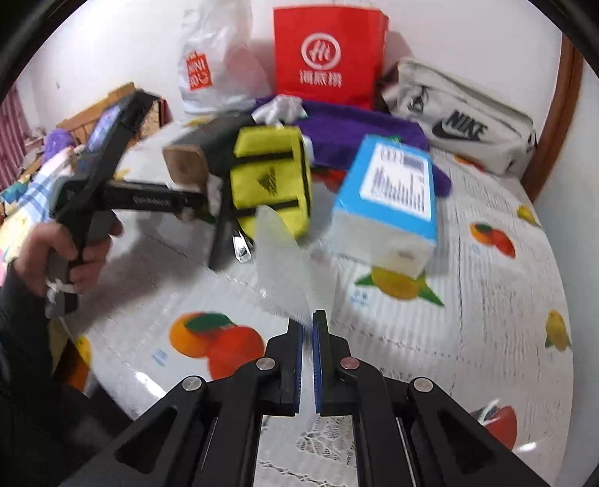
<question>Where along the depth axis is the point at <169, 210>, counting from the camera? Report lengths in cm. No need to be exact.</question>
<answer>Maybe 19 cm.</answer>
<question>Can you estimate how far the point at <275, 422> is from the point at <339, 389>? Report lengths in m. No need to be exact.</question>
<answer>Around 0.10 m.</answer>
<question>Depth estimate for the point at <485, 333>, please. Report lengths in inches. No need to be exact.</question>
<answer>The camera is 6 in from the point at <485, 333>.</answer>
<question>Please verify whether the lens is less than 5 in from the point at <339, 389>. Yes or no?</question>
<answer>Yes.</answer>
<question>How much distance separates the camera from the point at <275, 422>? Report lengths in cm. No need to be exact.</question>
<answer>Somewhere near 12 cm.</answer>
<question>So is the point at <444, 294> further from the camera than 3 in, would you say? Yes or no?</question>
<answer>Yes.</answer>
